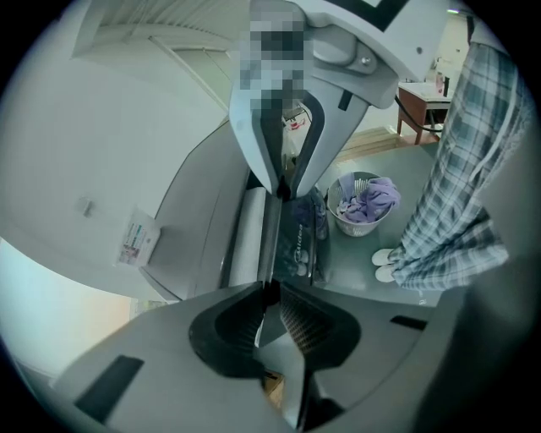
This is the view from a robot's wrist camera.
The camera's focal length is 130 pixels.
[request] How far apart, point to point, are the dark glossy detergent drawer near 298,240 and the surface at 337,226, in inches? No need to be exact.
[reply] 35 inches.
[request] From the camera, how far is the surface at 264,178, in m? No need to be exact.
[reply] 0.12 meters.
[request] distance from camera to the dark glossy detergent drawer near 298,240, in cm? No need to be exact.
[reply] 13 centimeters.
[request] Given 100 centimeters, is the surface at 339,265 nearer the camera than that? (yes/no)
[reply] Yes.
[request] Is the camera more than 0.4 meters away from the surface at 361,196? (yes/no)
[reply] Yes.
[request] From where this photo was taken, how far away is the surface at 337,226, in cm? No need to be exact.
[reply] 88 centimeters.
